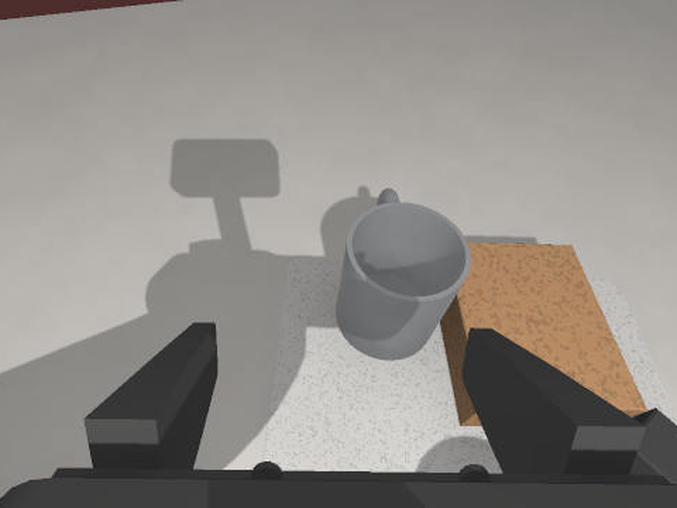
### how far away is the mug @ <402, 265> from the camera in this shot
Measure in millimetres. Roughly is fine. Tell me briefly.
Close to 314 mm.

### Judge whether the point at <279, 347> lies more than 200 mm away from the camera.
Yes.

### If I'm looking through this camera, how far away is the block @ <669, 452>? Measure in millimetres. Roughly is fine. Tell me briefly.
About 239 mm from the camera.

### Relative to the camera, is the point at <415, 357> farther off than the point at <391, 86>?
No.

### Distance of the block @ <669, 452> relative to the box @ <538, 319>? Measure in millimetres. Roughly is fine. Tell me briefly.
Best guess: 92 mm.

